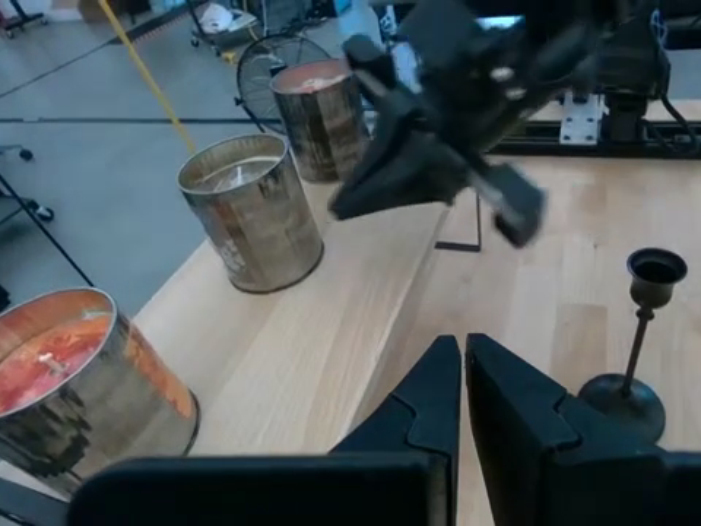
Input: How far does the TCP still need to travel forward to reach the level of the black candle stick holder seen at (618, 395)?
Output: 23.1 cm ahead.
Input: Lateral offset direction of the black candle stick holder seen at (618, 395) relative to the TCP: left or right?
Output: It's right for the black candle stick holder seen at (618, 395).
